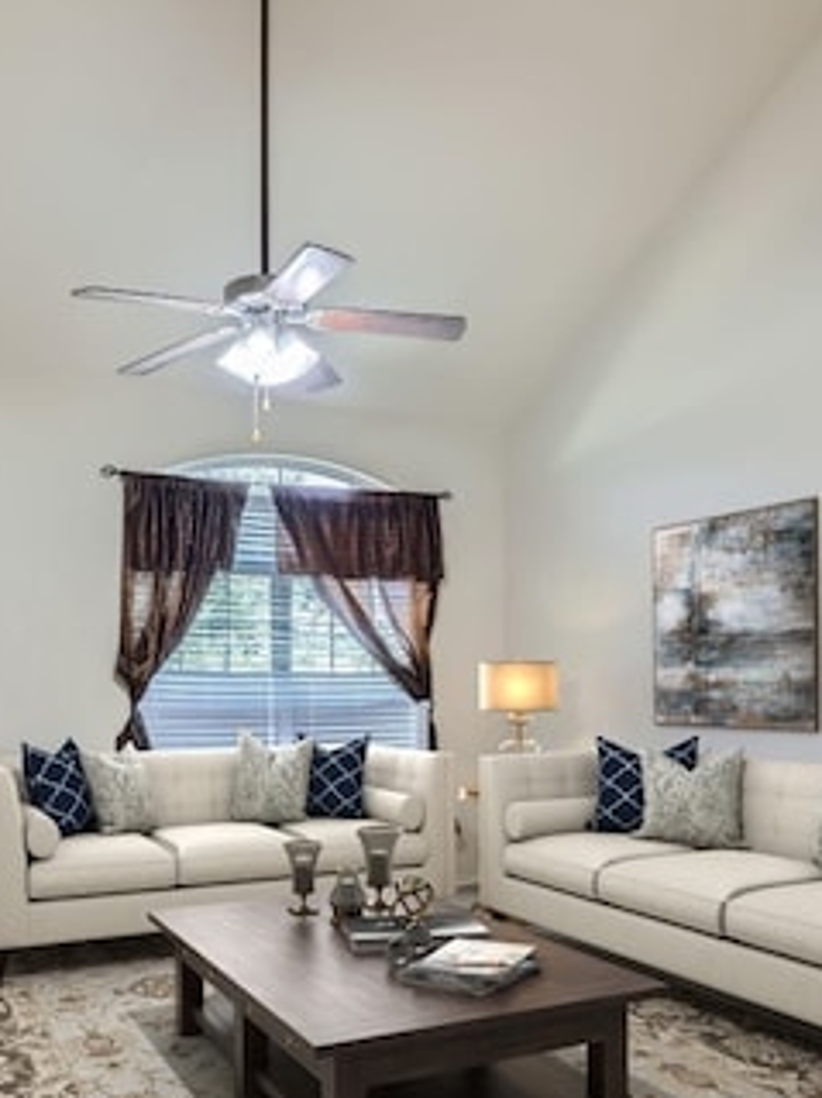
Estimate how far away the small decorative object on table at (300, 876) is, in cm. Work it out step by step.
Endpoints: (302, 836), (306, 916)
Real span ≈ 26.8 cm
Span in pixels = √((306 − 302)² + (916 − 836)²) = 80 px
Focal length ≈ 1030 px
Distance = focal length × real span ÷ span in pixels = 1030 × 26.8 ÷ 80 = 345.1 cm
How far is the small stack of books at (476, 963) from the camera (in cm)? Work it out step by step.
Endpoints: (396, 968), (537, 968)
Real span ≈ 37.6 cm
Span in pixels = 537 − 396 = 141 px
Distance = focal length × real span ÷ span in pixels = 1030 × 37.6 ÷ 141 = 274.7 cm
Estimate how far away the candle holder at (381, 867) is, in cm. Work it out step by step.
Endpoints: (378, 821), (378, 912)
Real span ≈ 28.9 cm
Span in pixels = 912 − 821 = 91 px
Distance = focal length × real span ÷ span in pixels = 1030 × 28.9 ÷ 91 = 327.1 cm
